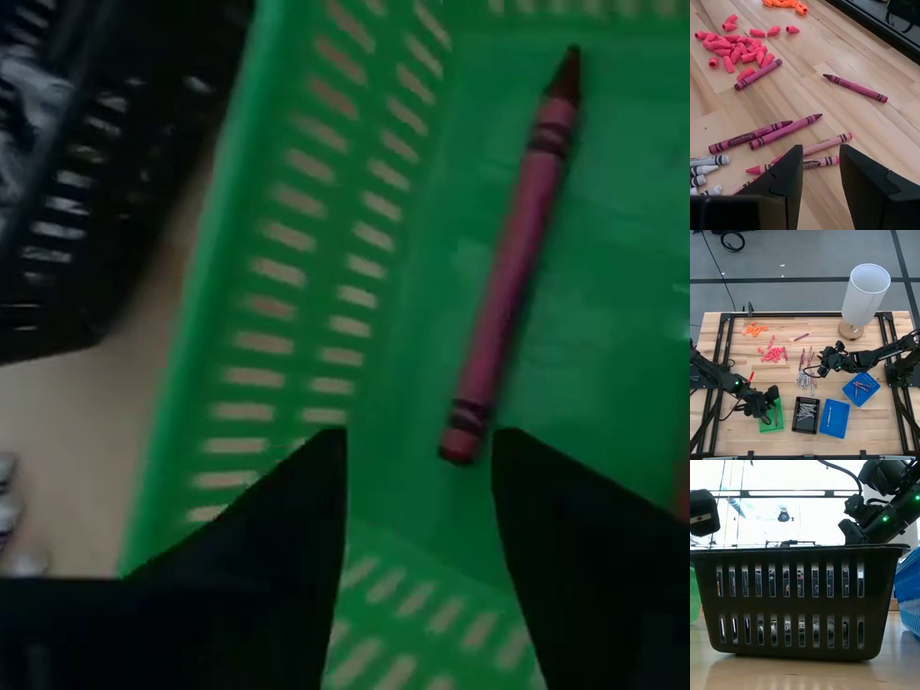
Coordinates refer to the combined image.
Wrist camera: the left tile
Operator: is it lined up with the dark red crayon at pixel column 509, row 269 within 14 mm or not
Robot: No.
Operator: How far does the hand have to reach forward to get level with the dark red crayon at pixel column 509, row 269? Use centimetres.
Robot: 3.4 cm.
